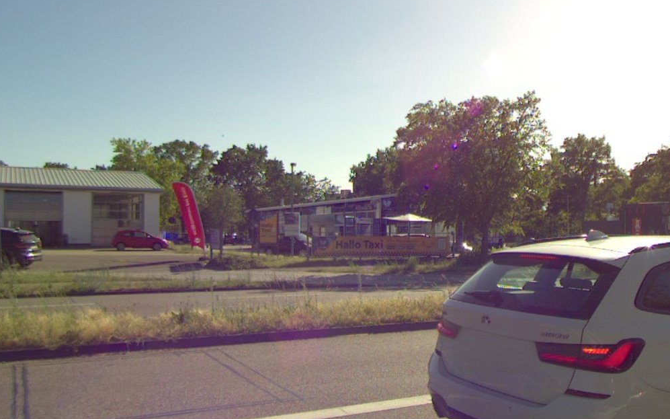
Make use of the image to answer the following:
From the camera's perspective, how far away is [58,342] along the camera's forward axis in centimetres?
791

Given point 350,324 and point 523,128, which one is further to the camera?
point 523,128

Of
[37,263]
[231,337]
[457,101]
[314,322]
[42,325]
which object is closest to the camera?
[42,325]

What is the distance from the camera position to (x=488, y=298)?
375 cm

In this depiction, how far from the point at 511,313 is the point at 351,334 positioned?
232 inches

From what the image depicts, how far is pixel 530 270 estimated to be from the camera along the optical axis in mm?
3932

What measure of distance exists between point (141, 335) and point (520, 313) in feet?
19.7

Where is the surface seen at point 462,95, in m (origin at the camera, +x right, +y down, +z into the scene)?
(6.34, -5.41, 32.47)

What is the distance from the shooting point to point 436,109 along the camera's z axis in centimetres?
3491

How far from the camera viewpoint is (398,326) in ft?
31.8

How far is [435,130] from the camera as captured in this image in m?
32.7

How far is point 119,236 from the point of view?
49.8 meters

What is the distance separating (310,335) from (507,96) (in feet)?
86.1

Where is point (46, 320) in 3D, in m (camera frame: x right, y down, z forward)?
(-3.45, 1.29, 8.30)

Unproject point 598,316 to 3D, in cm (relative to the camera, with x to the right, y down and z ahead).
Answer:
(136, 53, 329)

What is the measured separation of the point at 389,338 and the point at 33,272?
1871 centimetres

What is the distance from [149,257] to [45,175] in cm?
2741

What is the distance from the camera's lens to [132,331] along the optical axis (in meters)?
8.48

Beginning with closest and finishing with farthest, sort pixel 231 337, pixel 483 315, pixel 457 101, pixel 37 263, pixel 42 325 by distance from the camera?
1. pixel 483 315
2. pixel 42 325
3. pixel 231 337
4. pixel 37 263
5. pixel 457 101

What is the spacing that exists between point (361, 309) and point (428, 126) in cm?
2316

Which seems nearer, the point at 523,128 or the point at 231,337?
the point at 231,337

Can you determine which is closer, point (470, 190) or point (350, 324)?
point (350, 324)

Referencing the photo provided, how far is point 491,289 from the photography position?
12.4 feet
